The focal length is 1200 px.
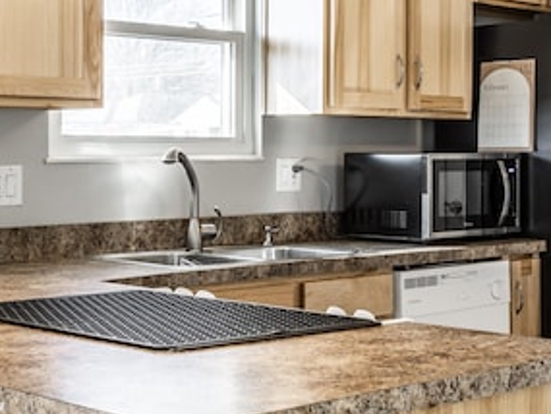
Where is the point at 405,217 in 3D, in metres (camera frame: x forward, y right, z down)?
(4.32, 0.47, 0.04)

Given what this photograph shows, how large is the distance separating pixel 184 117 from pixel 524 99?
52.4 inches

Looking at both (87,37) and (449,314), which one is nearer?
(87,37)

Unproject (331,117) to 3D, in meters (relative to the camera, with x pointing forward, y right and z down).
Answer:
(4.57, 0.21, -0.34)

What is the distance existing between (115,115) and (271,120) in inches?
25.5

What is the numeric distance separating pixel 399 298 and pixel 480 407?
2121 millimetres

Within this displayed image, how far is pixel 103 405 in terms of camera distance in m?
1.55

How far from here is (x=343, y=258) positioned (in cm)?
374

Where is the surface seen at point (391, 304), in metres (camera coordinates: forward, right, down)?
(3.92, 0.38, 0.32)

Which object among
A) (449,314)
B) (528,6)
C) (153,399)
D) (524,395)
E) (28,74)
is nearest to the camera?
(153,399)

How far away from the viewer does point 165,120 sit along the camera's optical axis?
162 inches

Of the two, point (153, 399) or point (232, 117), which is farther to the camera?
point (232, 117)

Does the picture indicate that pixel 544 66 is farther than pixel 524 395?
Yes

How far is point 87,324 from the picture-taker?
2235 mm

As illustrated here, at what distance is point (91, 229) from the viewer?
382 cm

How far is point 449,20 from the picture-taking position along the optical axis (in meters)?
4.54

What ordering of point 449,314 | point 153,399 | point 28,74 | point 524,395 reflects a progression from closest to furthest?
point 153,399
point 524,395
point 28,74
point 449,314

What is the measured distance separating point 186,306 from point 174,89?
179 cm

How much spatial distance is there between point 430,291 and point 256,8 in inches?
46.9

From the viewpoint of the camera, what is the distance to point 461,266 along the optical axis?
4.16 m

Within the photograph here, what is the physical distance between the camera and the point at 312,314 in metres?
2.37

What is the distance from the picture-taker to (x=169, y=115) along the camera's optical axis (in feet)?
13.5

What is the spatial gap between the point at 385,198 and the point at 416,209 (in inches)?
6.5
